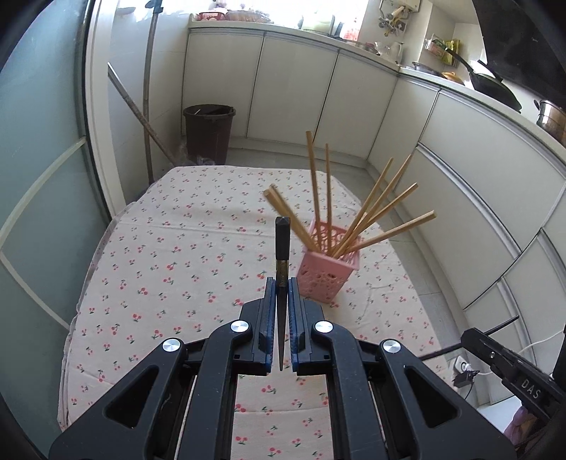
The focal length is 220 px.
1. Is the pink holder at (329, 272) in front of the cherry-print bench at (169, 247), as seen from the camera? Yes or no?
Yes
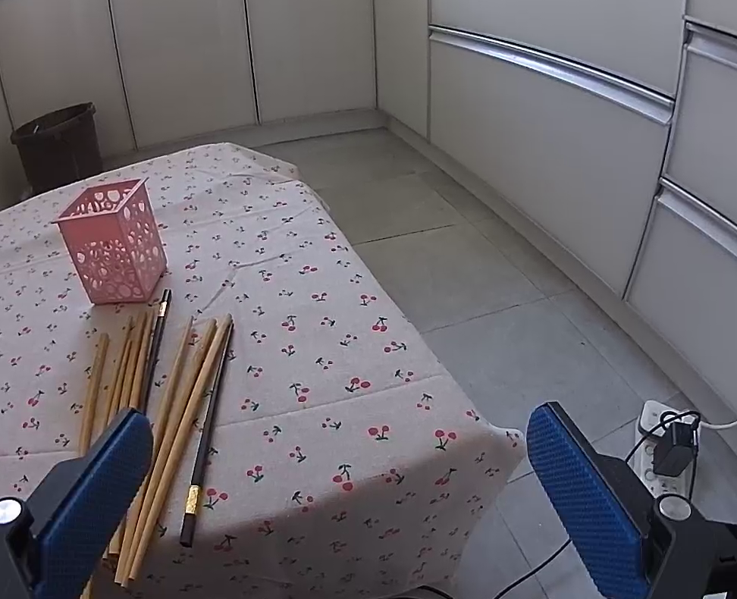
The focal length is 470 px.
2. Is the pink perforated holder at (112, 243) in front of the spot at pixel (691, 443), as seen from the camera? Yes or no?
Yes
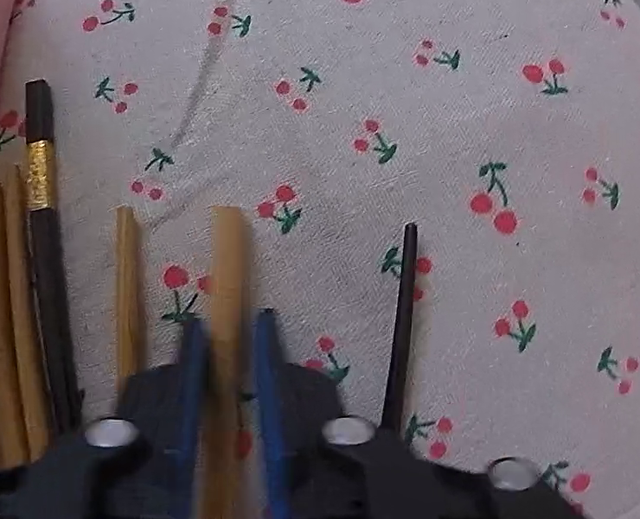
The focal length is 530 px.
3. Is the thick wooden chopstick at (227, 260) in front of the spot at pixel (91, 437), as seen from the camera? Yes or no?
No
